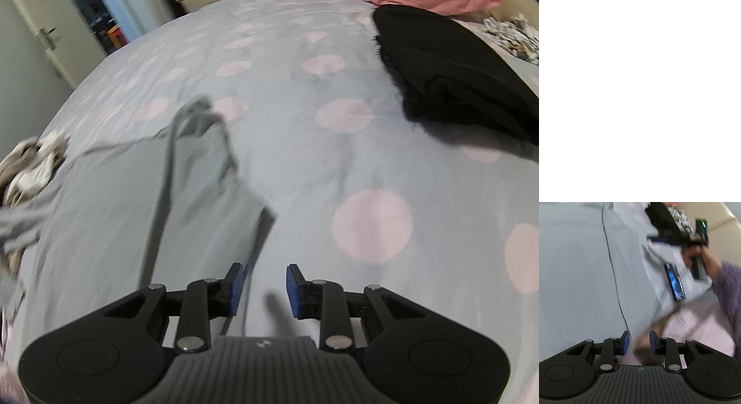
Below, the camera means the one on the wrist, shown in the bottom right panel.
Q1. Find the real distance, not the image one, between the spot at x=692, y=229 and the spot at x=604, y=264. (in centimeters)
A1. 103.0 cm or so.

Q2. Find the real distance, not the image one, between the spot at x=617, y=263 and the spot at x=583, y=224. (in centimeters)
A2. 16.3 cm or so.

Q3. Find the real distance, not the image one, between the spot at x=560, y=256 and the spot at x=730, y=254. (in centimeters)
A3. 113.8 cm or so.

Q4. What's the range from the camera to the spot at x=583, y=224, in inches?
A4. The spot at x=583, y=224 sits about 9.6 in away.

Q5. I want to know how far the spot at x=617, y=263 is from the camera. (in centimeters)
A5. I'd estimate 28.6 cm.

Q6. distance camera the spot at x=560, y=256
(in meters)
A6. The camera is 0.193 m from the spot at x=560, y=256.

